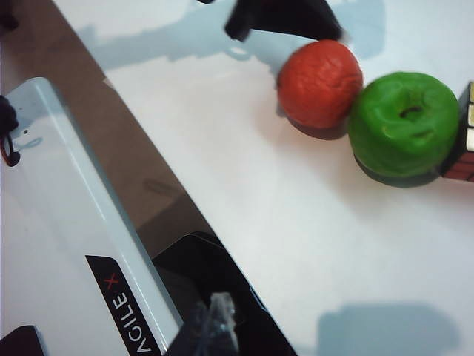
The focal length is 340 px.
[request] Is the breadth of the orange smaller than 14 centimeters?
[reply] Yes.
